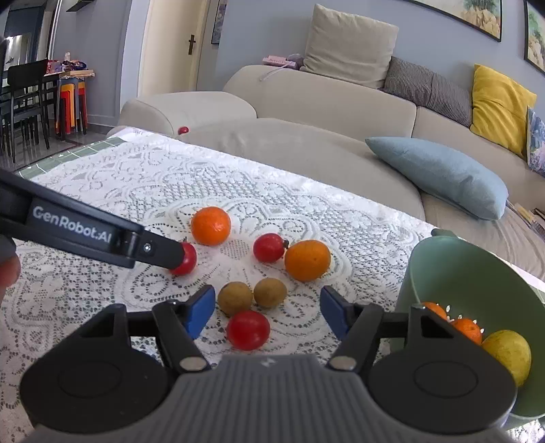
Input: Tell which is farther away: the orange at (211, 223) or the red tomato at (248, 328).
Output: orange
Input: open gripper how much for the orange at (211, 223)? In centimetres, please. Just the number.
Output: 4.2
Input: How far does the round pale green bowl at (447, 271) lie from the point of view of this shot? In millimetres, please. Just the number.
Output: 215
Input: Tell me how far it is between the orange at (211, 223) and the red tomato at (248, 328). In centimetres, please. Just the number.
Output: 12.6
